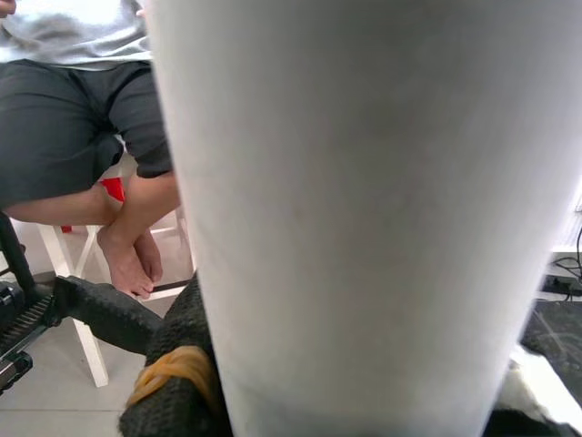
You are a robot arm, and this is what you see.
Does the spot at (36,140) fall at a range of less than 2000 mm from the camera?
Yes
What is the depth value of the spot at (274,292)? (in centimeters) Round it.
6
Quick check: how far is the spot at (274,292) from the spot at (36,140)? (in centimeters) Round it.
78
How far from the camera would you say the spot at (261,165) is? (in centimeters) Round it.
5
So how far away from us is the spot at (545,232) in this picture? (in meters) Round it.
0.06
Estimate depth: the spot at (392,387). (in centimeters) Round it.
6
